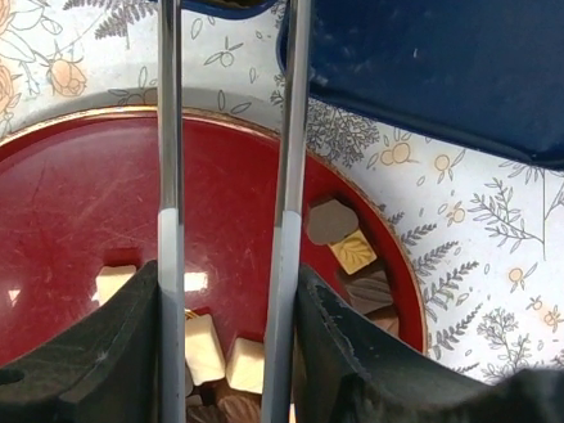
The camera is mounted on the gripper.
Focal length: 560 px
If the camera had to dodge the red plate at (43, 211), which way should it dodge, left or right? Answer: Right
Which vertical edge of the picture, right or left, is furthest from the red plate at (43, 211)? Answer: Right
